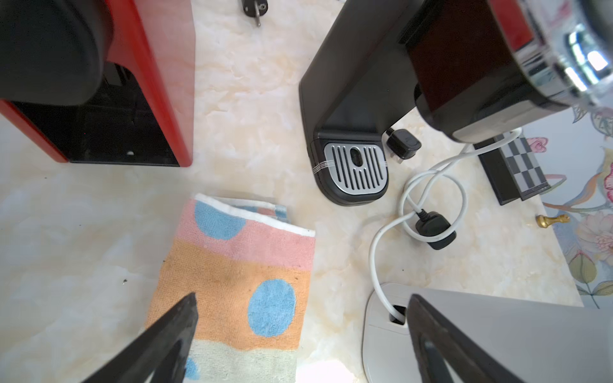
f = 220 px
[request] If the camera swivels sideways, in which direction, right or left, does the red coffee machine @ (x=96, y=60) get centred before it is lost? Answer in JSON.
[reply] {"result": "left"}
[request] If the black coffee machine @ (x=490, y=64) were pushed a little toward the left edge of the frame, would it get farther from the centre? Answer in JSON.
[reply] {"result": "no"}
